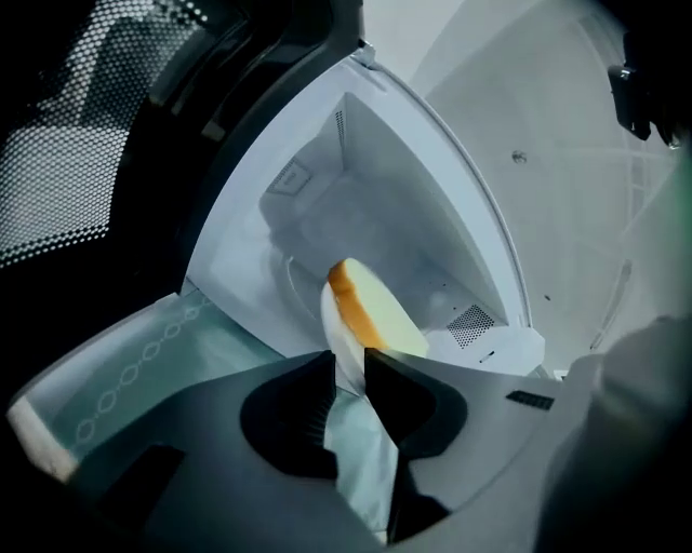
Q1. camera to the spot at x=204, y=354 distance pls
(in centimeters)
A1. Estimated at 10.8 centimeters.

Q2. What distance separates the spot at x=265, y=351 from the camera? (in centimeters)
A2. It's 15.9 centimeters away.

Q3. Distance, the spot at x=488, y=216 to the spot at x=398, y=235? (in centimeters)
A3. Looks like 28.3 centimeters.

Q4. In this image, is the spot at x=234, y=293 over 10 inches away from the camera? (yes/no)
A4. No.

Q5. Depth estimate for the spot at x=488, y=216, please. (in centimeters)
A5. Estimated at 9.6 centimeters.

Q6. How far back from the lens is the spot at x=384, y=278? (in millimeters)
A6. 419 millimeters from the camera.

